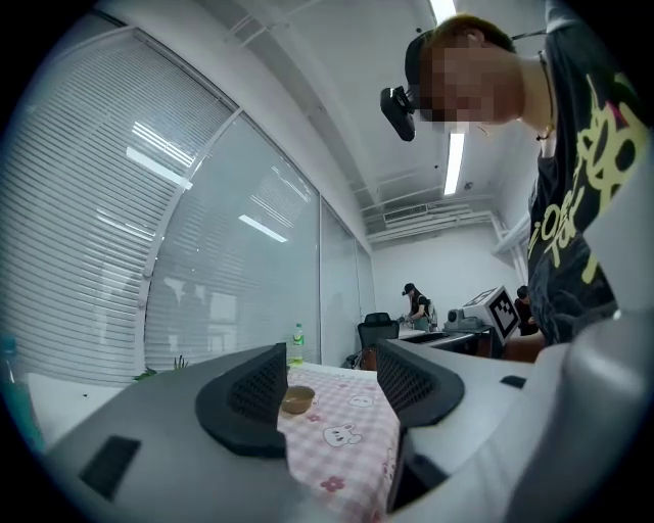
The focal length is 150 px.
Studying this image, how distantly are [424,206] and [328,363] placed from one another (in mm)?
3007

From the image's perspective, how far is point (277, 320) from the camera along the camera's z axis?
32.65 inches

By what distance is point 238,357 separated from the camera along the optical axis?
6.6 centimetres

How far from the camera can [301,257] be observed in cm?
114.4

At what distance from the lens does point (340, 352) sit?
1374 millimetres

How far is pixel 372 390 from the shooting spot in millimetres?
454

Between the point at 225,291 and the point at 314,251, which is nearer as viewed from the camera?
the point at 225,291

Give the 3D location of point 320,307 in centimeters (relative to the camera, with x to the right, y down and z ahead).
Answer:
(-6.4, 36.3, 121.4)

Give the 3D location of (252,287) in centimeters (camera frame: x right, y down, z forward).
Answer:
(-38.3, 12.5, 73.4)

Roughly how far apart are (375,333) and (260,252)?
160.9 centimetres

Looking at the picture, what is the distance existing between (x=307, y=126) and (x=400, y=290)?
326.1cm

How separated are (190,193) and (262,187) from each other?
1.539 feet

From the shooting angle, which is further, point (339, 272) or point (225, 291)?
point (339, 272)

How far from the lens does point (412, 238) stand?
10.691ft

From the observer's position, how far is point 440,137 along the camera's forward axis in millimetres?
1634

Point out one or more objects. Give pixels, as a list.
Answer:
- distant bowl (298,400)

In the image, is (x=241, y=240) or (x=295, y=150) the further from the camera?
(x=295, y=150)

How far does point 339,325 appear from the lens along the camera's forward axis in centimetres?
146.4
